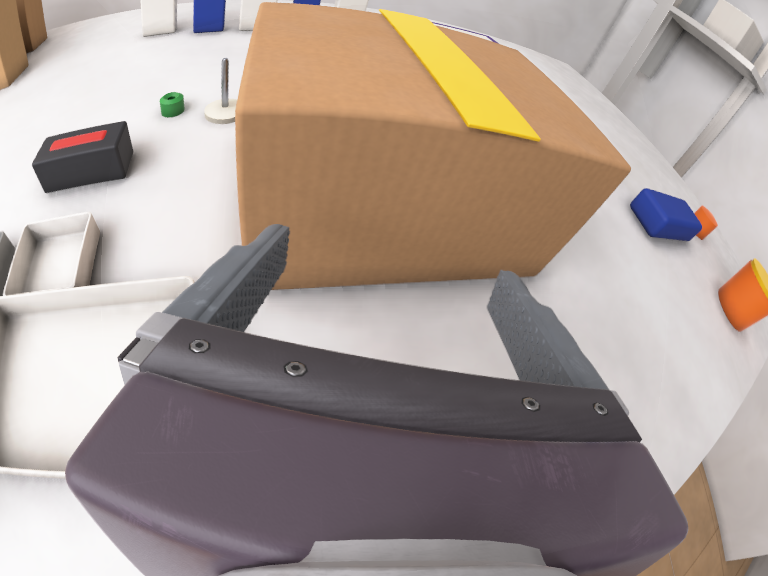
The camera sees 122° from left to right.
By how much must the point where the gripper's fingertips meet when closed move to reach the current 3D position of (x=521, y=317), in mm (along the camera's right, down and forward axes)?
(55, 23, -37)

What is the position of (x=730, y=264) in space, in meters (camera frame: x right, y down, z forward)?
(0.994, -0.067, 0.693)

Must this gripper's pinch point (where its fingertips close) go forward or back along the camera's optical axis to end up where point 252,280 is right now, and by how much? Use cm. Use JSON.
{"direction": "back", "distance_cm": 5.8}

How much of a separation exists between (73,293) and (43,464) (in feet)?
0.47

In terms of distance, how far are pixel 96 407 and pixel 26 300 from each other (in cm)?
12.0

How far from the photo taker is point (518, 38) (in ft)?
4.57

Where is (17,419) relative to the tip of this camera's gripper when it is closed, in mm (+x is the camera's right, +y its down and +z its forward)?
(-308, 119, -13)

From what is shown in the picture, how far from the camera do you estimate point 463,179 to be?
0.24m

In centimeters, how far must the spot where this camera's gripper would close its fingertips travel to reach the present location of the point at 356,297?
14.6

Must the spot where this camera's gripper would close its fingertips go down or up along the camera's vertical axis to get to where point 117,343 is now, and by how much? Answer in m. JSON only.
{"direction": "down", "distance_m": 0.056}

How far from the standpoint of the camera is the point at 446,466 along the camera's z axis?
0.172 feet

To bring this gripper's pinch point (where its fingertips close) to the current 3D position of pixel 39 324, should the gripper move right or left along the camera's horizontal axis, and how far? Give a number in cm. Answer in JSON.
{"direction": "left", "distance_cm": 31.6}

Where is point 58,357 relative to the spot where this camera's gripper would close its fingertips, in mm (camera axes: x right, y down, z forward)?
(-280, 69, 28)

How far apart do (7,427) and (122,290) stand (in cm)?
17.0

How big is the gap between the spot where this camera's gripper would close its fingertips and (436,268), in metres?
0.16

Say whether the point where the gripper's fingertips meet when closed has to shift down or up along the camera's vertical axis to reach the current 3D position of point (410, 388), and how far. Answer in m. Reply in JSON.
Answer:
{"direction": "down", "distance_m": 0.030}

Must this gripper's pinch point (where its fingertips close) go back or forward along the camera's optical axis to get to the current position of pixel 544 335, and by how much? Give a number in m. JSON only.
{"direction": "back", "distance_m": 0.059}

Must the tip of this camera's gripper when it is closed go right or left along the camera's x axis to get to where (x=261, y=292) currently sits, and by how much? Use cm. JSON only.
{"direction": "left", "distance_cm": 5.5}

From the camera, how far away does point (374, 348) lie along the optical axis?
30.5 centimetres

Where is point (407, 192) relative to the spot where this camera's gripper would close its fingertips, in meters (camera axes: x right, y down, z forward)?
(0.011, -0.055, 0.054)
